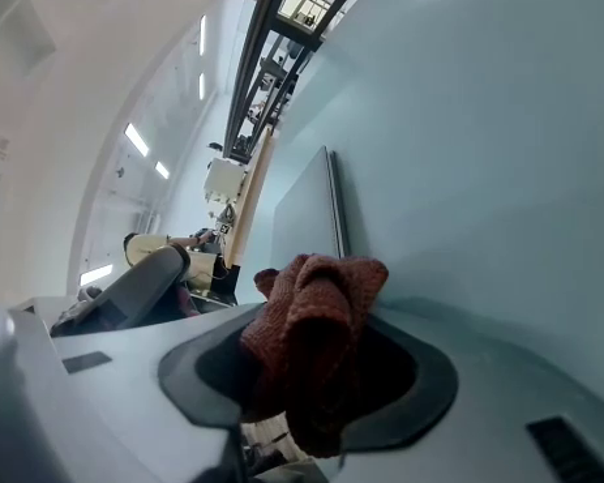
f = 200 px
Of the two, pixel x=248, y=268 and pixel x=411, y=247, the farther is pixel x=248, y=268.
Of the two, pixel x=377, y=259 and pixel x=312, y=182, the farther is pixel x=312, y=182.
Of the two, pixel x=181, y=60 and pixel x=166, y=172, the farther is pixel x=166, y=172.
Looking through the camera, pixel x=453, y=155 is about 8.7 cm away.
The direct distance between pixel x=453, y=155 and pixel x=248, y=268 works out to 43.9 cm.
